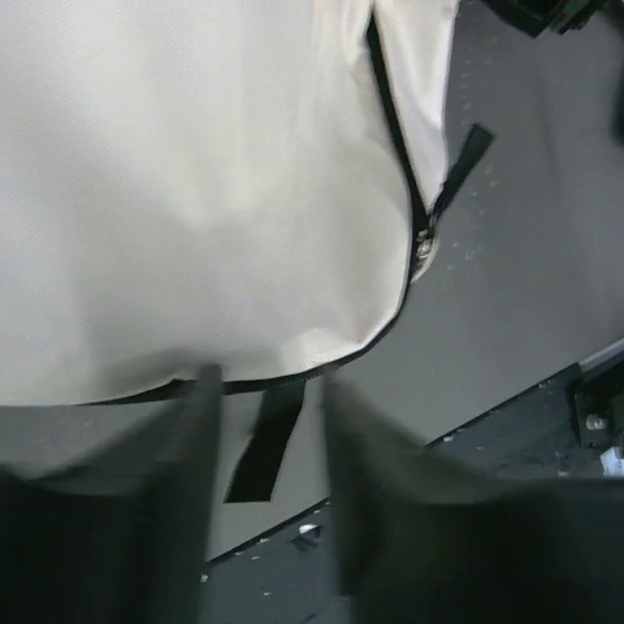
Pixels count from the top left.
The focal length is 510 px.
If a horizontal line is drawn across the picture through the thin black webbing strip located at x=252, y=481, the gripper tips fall above it.
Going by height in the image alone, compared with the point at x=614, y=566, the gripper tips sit higher.
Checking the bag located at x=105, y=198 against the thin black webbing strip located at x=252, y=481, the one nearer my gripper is the bag.
